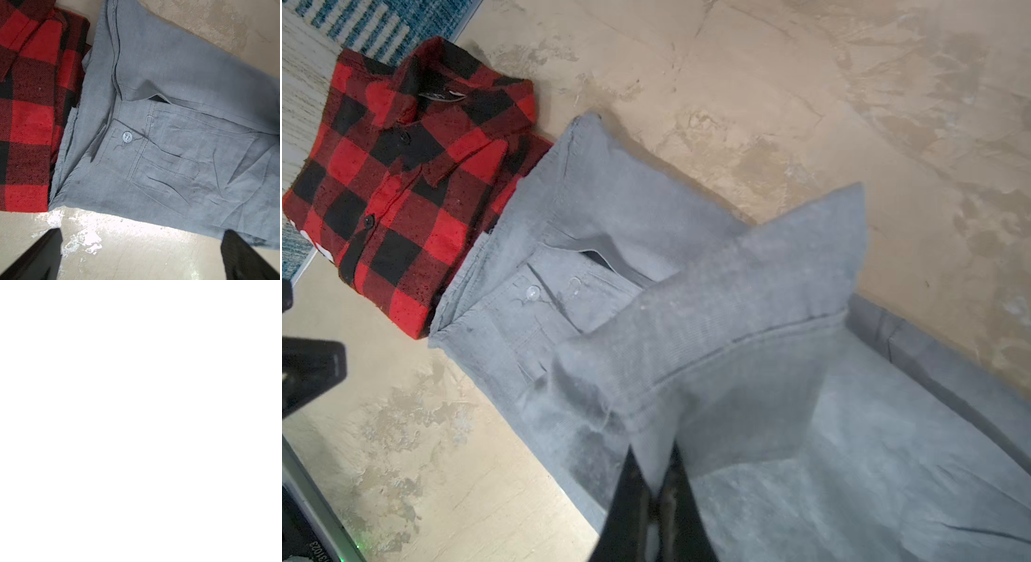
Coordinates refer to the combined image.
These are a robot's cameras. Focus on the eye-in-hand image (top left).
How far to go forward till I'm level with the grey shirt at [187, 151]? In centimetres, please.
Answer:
about 16.3cm
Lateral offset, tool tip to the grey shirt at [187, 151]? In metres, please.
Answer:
0.070m right
